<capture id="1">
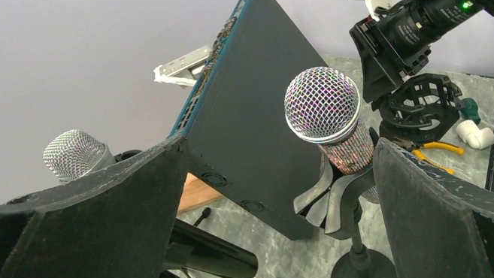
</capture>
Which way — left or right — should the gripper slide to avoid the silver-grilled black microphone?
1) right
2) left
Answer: 1
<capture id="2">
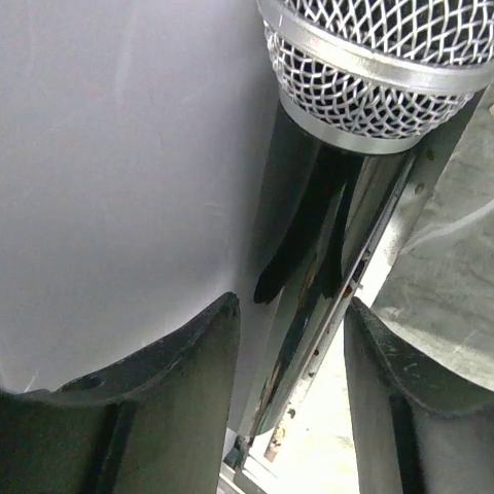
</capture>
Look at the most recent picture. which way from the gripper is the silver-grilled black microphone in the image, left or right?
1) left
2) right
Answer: 2
